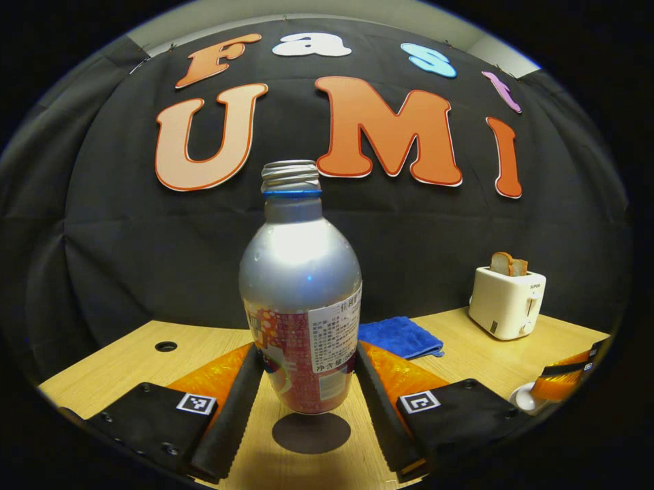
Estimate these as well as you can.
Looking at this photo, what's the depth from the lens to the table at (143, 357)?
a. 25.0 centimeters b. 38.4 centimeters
a

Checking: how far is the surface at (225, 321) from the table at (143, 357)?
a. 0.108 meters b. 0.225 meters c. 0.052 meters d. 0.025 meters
b

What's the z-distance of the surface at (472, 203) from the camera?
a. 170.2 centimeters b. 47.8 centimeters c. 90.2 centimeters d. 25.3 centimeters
b

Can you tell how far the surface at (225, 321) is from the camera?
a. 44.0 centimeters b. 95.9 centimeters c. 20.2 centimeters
a

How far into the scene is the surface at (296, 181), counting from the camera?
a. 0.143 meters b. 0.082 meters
b

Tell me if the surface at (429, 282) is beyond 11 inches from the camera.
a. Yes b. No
a

